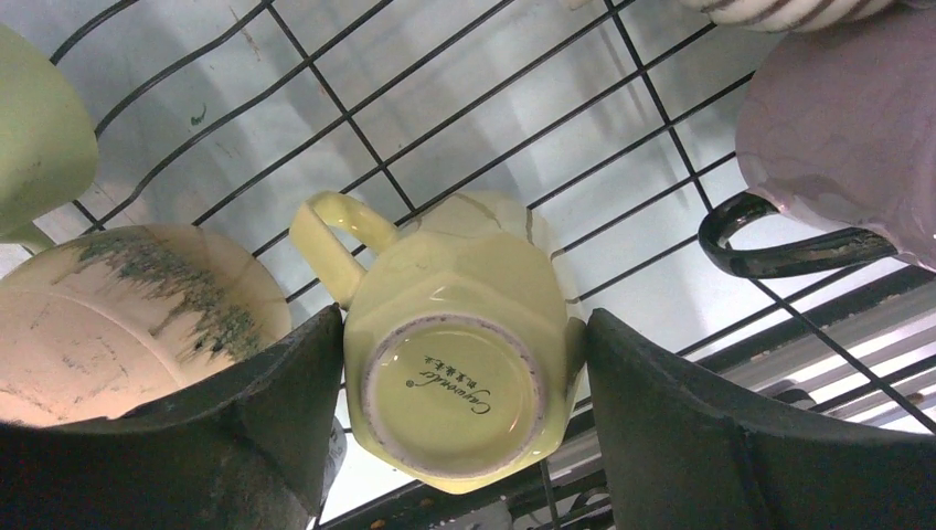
Q1. In photo terms, if a rope tied to the black handle near (840, 248) is pulled rightwards, does the black handle near (840, 248) move toward the centre or away from the centre?
A1. away from the centre

Q2. If you packed items into a bag while scanning the picture left to right, would the cup near (46, 131) go in after the pale yellow-green faceted ceramic mug near (463, 325)?
A2. no

Q3. For an observer opposite the camera and looking at it, does the black handle near (840, 248) appear to the right of the cup near (46, 131)?
A3. no

